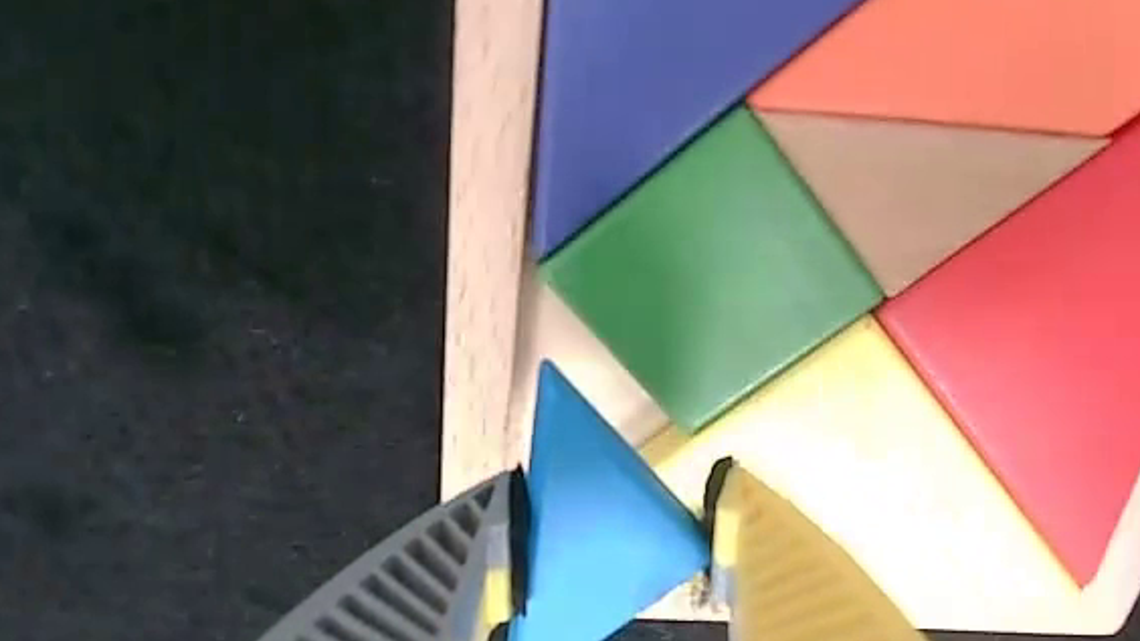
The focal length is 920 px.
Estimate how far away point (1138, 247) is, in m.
0.132
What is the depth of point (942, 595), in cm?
16.0
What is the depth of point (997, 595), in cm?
16.0
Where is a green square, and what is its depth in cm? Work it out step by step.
Pixel: (708, 280)
Endpoints: (612, 352), (814, 200)
Span in the image = √((814 − 612)² + (352 − 200)²) = 253 px
Physical span ≈ 3.5 cm
Depth = focal length × physical span / span in the image = 920 × 3.5 / 253 = 12.7 cm
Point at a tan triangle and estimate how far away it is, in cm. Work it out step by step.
Pixel: (920, 189)
Endpoints: (919, 278), (933, 123)
Span in the image = √((933 − 919)² + (278 − 123)²) = 156 px
Physical span ≈ 2.2 cm
Depth = focal length × physical span / span in the image = 920 × 2.2 / 156 = 13.0 cm
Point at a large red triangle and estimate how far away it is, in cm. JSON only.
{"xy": [1062, 332], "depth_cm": 13.8}
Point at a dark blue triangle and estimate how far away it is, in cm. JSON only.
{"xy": [698, 7], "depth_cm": 11.3}
